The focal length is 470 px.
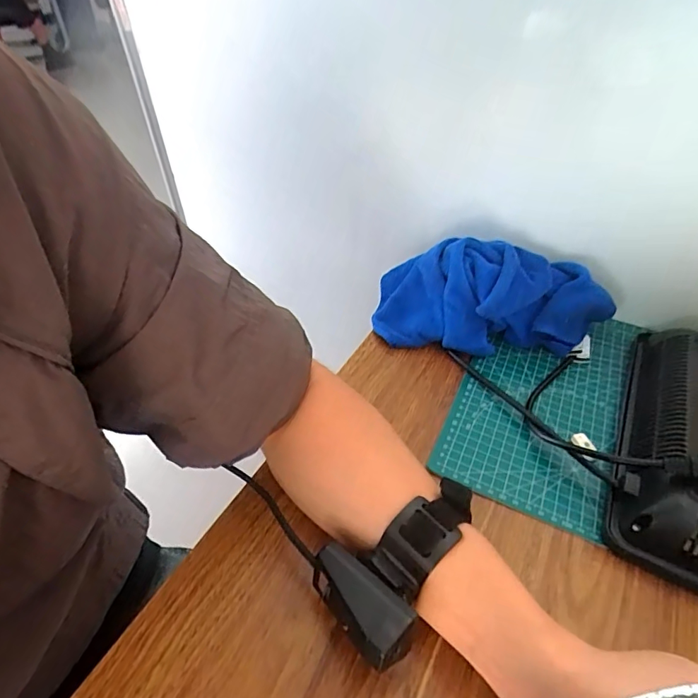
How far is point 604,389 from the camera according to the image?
468 mm

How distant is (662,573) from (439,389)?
0.707 ft

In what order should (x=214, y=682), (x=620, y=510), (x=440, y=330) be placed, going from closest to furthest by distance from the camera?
(x=214, y=682), (x=620, y=510), (x=440, y=330)

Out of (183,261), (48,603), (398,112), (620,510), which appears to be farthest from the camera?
(398,112)

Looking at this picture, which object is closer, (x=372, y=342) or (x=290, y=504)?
(x=290, y=504)

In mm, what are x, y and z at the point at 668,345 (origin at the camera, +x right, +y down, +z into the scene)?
(319, -3, 473)

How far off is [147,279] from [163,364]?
4.5cm

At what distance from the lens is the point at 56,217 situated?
18.2 cm

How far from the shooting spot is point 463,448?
16.07 inches

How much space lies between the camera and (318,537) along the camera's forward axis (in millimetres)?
339

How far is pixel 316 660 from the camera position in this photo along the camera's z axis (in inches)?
11.39

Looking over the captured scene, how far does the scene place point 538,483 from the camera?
387 millimetres

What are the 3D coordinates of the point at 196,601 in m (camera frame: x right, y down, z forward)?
(-0.100, 0.165, 0.310)

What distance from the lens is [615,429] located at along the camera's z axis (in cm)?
42.9

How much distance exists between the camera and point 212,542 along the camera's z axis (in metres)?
0.338

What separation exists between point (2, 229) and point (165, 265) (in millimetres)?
77

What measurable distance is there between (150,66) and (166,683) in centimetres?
69.6

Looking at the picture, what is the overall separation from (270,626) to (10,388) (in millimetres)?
217

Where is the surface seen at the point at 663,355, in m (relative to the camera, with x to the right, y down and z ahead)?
(0.312, 0.007, 0.470)

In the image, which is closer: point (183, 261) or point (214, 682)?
point (183, 261)

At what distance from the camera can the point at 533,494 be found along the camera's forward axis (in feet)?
1.245

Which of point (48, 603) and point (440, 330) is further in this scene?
point (440, 330)

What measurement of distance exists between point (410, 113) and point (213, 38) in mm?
236
